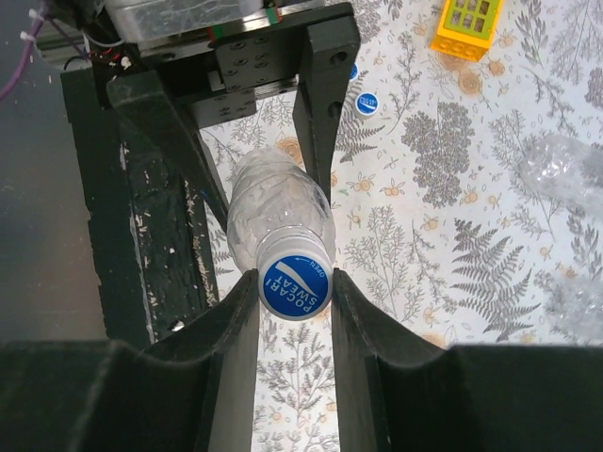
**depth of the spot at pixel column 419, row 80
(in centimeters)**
Approximately 45.6 cm.

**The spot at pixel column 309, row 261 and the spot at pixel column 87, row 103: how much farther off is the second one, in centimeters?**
Something like 32.0 cm.

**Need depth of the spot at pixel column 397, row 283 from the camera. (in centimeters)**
The camera is 44.5 cm from the spot at pixel column 397, row 283.

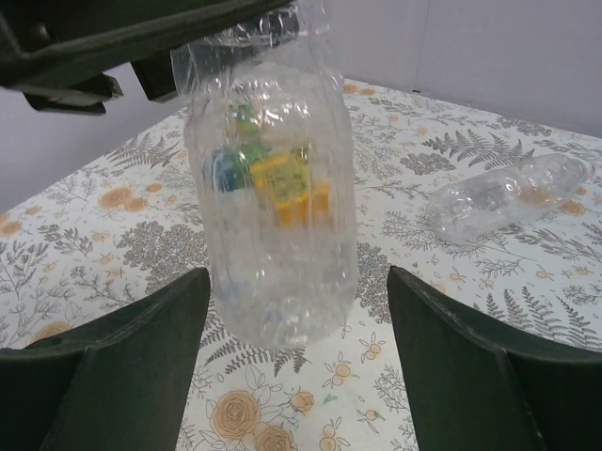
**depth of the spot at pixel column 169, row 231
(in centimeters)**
Approximately 46.9 cm.

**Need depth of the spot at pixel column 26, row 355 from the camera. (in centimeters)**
The camera is 5.8 cm from the spot at pixel column 26, row 355.

